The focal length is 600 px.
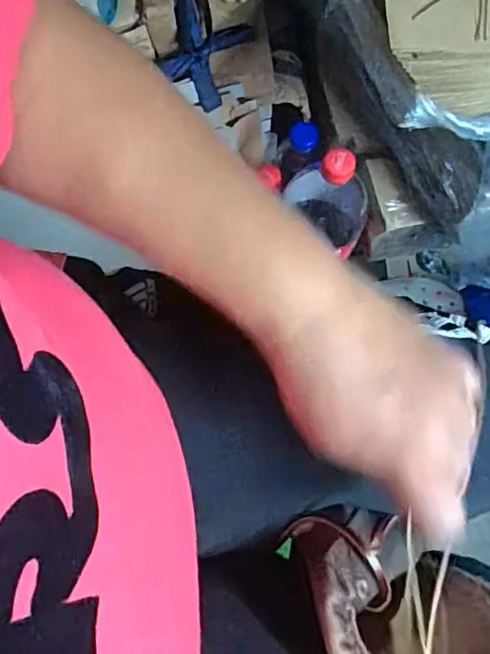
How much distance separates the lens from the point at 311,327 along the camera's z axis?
10.44 inches

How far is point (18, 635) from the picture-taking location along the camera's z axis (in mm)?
172

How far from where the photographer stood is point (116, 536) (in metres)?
0.217

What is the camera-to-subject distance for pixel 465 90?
15.60 inches

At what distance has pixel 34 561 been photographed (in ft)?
0.580

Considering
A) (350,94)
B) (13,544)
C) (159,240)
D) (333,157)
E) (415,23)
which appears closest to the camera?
(13,544)

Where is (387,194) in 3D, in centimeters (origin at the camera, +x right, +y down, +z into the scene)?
(15.3, -14.3, 62.1)

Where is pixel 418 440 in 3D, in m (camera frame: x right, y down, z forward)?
(0.075, 0.047, 0.266)

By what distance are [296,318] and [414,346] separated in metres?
0.055

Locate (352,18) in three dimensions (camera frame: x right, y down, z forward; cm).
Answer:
(7.9, -22.6, 40.8)

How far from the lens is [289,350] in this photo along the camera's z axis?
0.878 ft

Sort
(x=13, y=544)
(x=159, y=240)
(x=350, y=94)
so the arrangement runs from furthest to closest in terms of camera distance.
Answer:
(x=350, y=94) > (x=159, y=240) > (x=13, y=544)

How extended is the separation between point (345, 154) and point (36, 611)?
45.1 centimetres

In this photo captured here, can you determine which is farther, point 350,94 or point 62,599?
point 350,94

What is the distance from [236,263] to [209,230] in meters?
0.019

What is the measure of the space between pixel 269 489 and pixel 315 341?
0.121 m

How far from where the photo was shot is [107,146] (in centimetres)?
24.3

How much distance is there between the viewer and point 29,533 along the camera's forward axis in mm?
175

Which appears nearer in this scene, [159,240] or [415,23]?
[159,240]

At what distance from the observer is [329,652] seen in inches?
12.01

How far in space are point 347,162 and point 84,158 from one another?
33.3 cm

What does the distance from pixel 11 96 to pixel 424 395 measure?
218 millimetres
